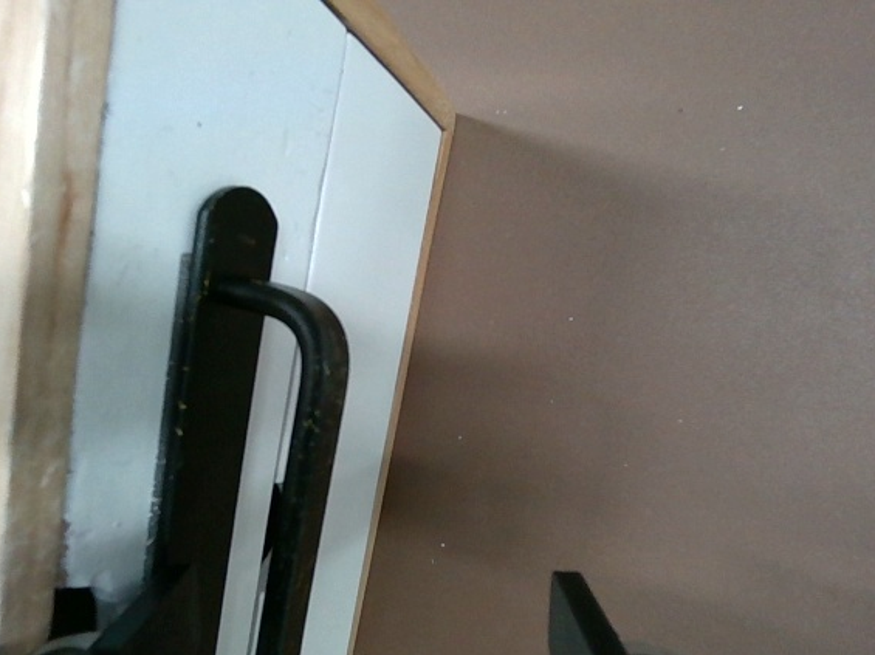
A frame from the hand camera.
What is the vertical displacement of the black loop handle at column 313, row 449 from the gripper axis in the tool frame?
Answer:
Up 4.9 cm
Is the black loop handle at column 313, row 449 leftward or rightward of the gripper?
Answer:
Left
